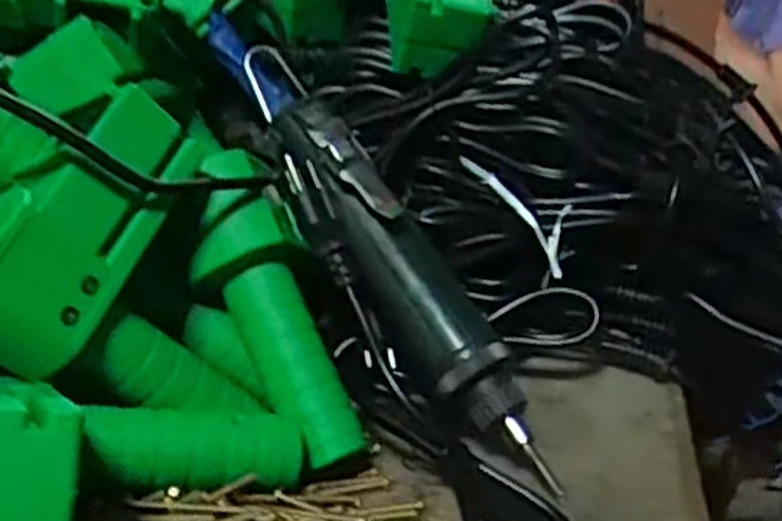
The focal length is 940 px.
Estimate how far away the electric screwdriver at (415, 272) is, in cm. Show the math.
Opposite edges: (280, 109), (555, 495)
Physical size parallel to the image plane ≈ 23.3 cm
Apparent size = √((555 − 280)² + (495 − 109)²) = 474 px
Depth = focal length × physical size ÷ apparent size = 940 × 23.3 ÷ 474 = 46.2 cm
